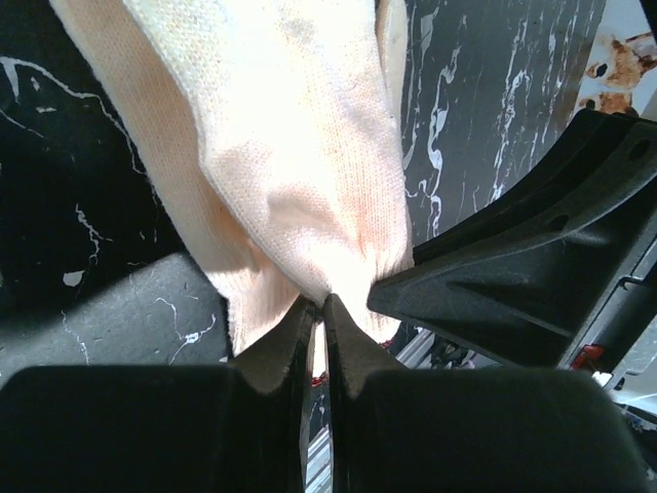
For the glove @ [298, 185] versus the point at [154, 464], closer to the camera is the point at [154, 464].
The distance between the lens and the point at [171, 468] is 2.9 cm.
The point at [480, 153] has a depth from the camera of 34.2 cm.
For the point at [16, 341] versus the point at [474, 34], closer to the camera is the point at [16, 341].
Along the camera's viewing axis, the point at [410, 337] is 36.4 cm out.
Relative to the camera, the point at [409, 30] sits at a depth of 20.8 cm.
